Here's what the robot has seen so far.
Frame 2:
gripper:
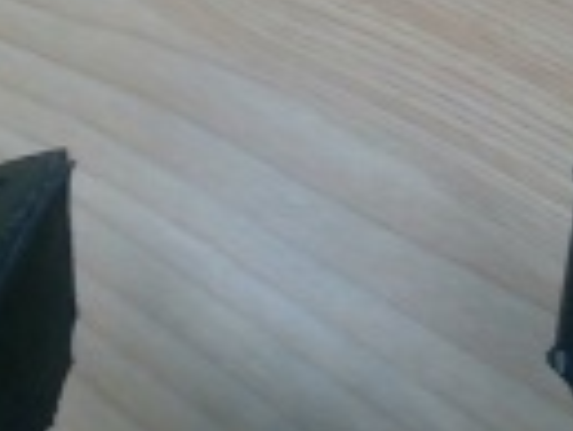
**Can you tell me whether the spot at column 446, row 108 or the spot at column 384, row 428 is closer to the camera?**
the spot at column 384, row 428

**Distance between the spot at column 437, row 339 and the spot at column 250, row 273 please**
About 3 cm, straight-line.

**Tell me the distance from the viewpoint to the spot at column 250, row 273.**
14 cm from the camera.

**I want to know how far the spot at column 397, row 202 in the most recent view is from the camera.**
I'd say 15 cm.

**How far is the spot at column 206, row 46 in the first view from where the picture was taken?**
Roughly 16 cm from the viewpoint.

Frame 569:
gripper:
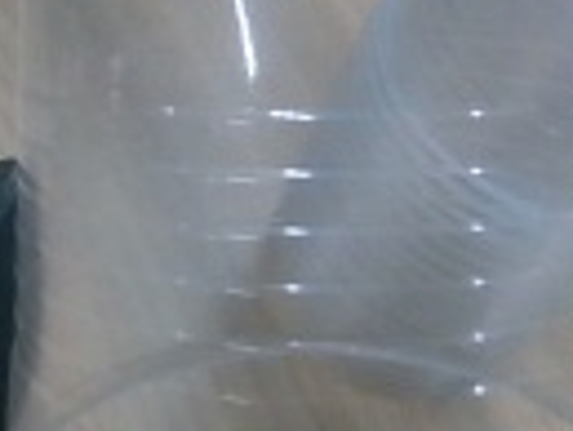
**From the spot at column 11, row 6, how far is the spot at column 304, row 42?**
Just about 23 cm.

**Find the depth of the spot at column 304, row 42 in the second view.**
It's 7 cm away.

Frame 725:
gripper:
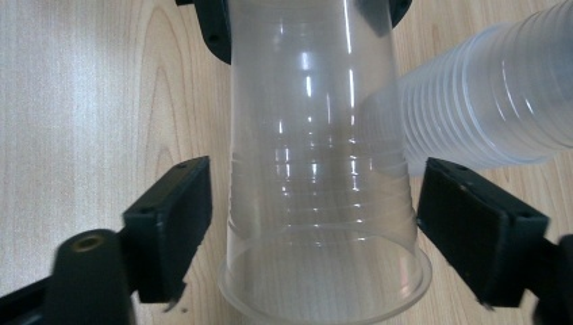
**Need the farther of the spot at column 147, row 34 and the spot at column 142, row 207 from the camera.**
The spot at column 147, row 34 is further.

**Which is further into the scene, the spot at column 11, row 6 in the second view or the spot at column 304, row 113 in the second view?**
The farther one is the spot at column 11, row 6 in the second view.

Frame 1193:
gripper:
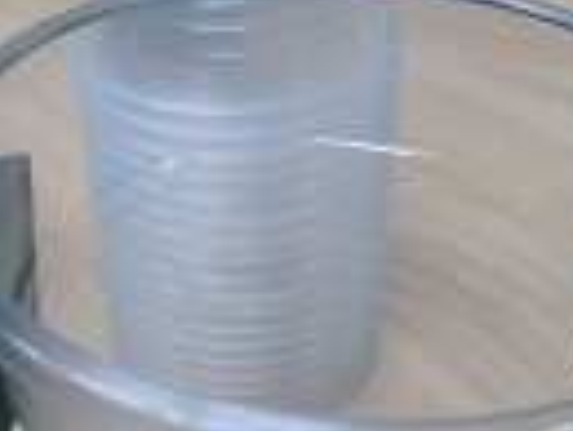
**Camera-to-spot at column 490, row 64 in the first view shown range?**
Close to 16 cm.

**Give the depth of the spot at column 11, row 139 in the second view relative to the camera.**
The depth is 25 cm.

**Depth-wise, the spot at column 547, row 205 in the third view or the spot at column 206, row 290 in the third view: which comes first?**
The spot at column 206, row 290 in the third view, I think.

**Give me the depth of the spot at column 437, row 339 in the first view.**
I'd estimate 13 cm.

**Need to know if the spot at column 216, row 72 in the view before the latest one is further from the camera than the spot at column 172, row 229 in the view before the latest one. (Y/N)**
Y

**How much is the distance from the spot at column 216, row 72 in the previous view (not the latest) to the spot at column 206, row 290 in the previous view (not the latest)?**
Looks like 13 cm.

